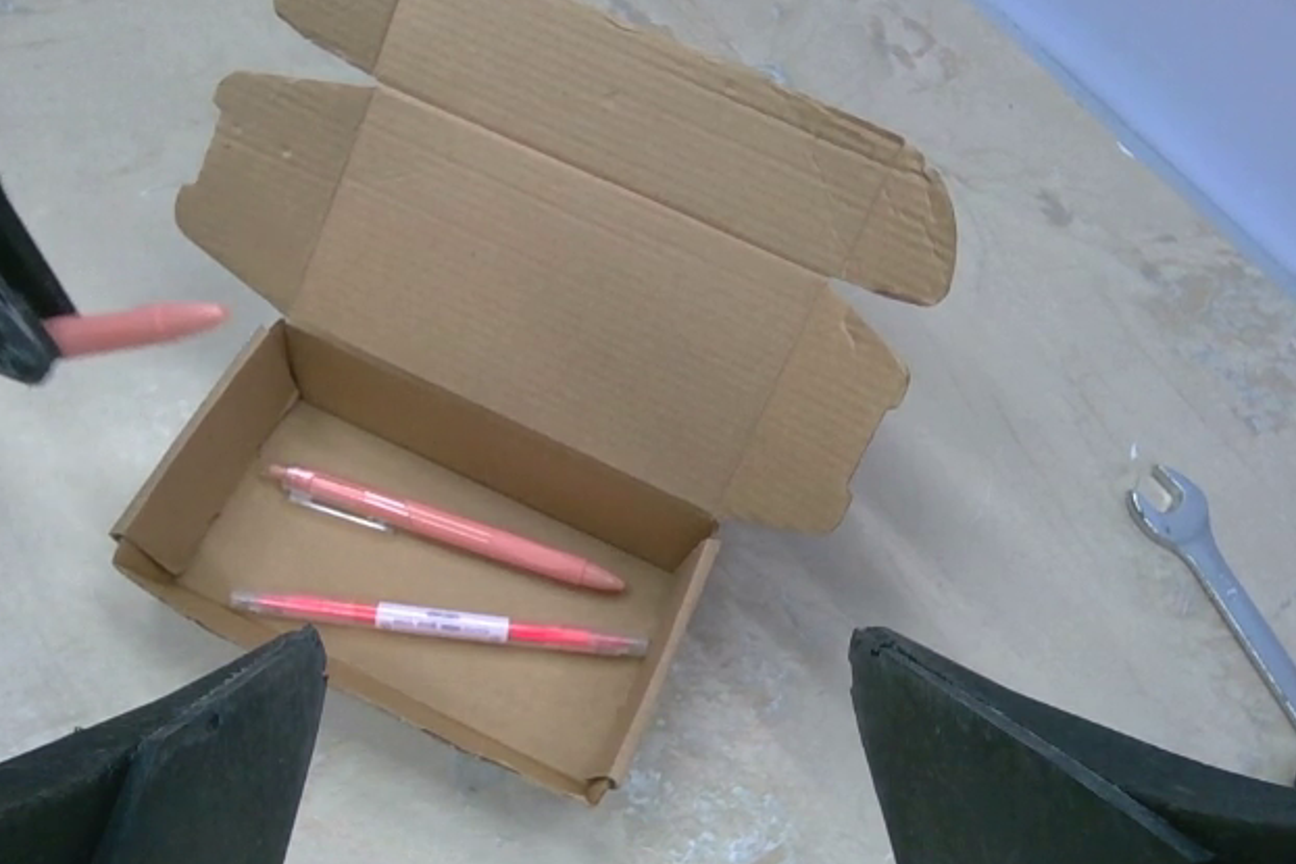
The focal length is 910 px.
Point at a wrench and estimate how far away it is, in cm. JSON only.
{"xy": [1176, 527], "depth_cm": 39.3}
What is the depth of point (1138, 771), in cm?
8.1
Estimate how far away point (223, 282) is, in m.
0.390
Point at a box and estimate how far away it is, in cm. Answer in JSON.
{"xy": [536, 225], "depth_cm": 31.3}
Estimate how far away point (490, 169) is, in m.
0.313
